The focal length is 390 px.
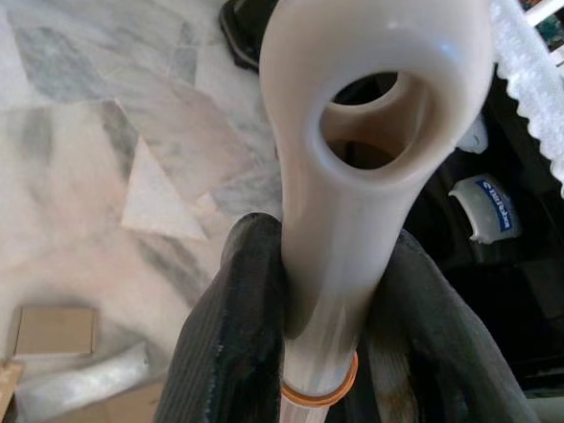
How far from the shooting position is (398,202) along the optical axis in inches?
2.39

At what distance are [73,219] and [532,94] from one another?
1.09m

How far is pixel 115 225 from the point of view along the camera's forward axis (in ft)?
2.80

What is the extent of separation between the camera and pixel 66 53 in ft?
3.11

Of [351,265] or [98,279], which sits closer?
[351,265]

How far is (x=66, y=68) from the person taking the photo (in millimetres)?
931

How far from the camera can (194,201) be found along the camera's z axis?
100.6 centimetres

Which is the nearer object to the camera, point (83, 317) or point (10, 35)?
point (83, 317)

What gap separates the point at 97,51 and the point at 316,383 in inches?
44.11

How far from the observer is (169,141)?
1.04m

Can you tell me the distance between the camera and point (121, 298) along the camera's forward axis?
800 millimetres

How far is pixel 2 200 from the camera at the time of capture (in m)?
0.74

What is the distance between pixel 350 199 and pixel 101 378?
756 millimetres

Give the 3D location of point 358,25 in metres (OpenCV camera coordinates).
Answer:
(0.011, -0.027, 0.057)

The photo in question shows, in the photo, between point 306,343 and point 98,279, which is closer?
point 306,343

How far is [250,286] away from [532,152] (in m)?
1.07

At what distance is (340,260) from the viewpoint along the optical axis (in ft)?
0.22

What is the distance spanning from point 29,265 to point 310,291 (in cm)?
80.4

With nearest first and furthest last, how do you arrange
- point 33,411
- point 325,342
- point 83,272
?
point 325,342 → point 33,411 → point 83,272

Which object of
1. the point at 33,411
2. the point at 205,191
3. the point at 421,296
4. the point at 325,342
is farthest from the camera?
the point at 205,191

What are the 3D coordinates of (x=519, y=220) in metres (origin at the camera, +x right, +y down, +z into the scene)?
(0.631, 0.023, 1.013)

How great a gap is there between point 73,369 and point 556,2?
1356 millimetres

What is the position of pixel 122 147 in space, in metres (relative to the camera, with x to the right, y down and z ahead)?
(-0.381, -0.154, 0.940)
